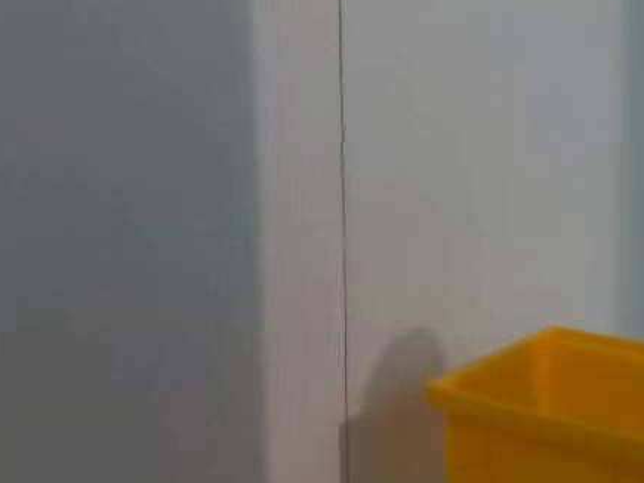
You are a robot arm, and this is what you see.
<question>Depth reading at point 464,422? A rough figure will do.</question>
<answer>about 454 millimeters</answer>
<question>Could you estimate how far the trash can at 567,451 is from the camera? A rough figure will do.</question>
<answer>about 420 millimeters</answer>
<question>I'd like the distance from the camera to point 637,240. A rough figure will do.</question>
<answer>about 752 millimeters</answer>
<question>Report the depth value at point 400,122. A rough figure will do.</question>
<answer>about 512 millimeters</answer>
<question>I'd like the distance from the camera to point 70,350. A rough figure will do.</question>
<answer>about 374 millimeters</answer>
